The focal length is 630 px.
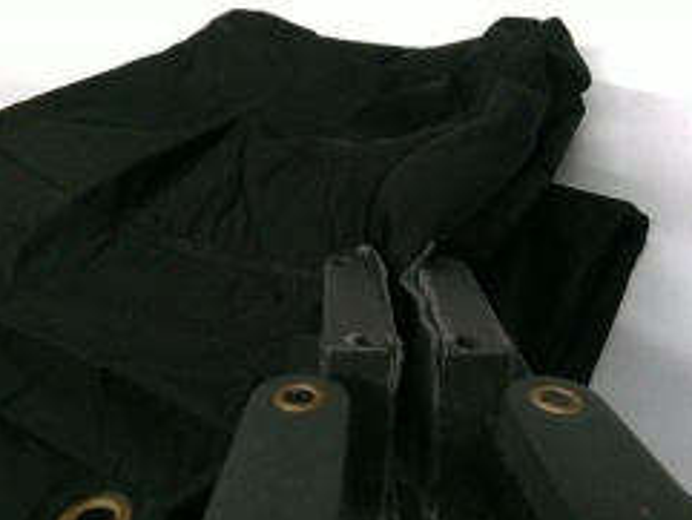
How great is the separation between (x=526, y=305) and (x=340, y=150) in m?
0.06

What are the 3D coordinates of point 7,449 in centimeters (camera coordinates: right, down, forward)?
(-10.4, 5.8, 18.9)

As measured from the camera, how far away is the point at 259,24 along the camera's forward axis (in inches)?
8.40

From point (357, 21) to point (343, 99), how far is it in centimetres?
6.3

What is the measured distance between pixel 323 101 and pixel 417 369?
4.96 inches

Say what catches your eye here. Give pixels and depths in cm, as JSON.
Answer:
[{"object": "garment", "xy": [222, 193], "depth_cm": 17.6}]

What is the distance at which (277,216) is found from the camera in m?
0.17

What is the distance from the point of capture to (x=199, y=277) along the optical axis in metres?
0.17

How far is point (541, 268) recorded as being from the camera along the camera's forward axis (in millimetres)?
151

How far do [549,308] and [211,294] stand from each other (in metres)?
0.09

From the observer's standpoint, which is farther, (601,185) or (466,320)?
(601,185)

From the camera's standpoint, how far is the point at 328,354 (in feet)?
0.25

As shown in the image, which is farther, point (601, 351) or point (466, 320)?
point (601, 351)

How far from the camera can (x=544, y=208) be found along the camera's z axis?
0.538 ft

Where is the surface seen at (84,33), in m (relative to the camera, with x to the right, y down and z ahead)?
(-0.140, -0.121, 0.326)

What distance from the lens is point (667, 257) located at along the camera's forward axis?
150 millimetres

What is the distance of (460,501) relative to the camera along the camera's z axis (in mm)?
78
